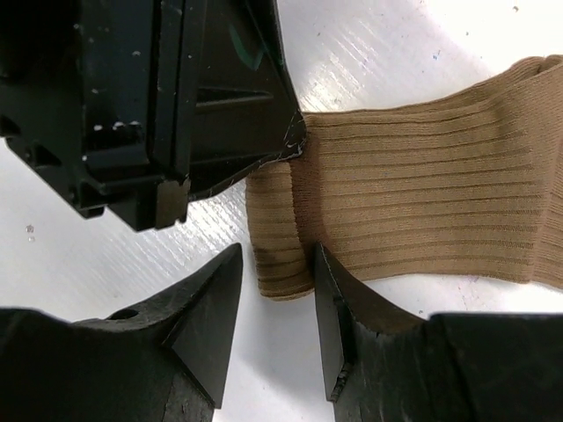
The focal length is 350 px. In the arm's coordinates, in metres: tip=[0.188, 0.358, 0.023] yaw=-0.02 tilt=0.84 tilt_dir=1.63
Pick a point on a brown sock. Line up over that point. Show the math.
Brown sock: at (446, 185)
Going straight down, the gripper lands at: (278, 250)
Offset right in the picture ≈ 0.074 m
Offset up in the picture ≈ 0.029 m
Picture right, in the arm's axes = (cos(yaw), sin(yaw)) = (cos(-0.02), sin(-0.02)) = (1.000, -0.020)
Picture up, in the arm's axes = (-sin(yaw), cos(yaw)) = (0.020, 1.000)
Move = offset right × picture right + offset up × picture up = 0.074 × (1.000, -0.020) + 0.029 × (0.020, 1.000) = (0.075, 0.028) m
Goal = tip + move = (0.188, 0.358) + (0.075, 0.028) = (0.263, 0.386) m
Length of the move = √(0.075² + 0.028²) = 0.080 m
Lined up already (within 0.02 m)? 0.080 ≥ 0.02, so no
